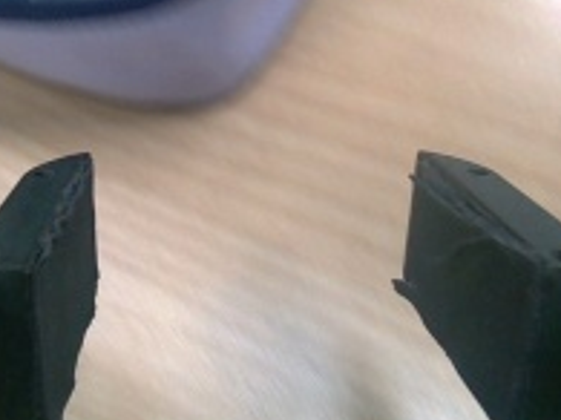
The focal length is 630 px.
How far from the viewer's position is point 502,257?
79 mm

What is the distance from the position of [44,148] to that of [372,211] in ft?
0.28

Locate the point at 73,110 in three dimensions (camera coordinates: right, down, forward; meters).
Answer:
(-0.058, -0.028, 0.167)

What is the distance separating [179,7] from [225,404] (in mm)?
86

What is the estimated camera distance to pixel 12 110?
0.17 metres

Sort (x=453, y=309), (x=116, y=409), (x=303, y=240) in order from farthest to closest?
(x=303, y=240) > (x=116, y=409) > (x=453, y=309)

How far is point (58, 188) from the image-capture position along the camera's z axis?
0.08 metres

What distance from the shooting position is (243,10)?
154 mm

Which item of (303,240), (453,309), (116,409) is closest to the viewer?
(453,309)

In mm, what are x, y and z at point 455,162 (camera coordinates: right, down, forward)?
(26, -7, 100)

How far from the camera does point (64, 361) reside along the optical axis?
76mm

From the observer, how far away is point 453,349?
92mm

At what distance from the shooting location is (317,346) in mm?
135

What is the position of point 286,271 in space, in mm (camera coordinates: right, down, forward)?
(1, 14, 144)

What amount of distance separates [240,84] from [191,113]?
0.055 ft

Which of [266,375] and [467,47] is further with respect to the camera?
[467,47]

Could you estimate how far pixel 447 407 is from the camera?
0.13m

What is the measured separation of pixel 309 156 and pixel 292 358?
53mm

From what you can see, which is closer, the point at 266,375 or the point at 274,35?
the point at 266,375

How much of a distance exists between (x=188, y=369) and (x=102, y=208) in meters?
0.05

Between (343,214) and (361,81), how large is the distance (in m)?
0.04

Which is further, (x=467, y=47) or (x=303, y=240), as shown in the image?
(x=467, y=47)

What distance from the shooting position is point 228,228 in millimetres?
149
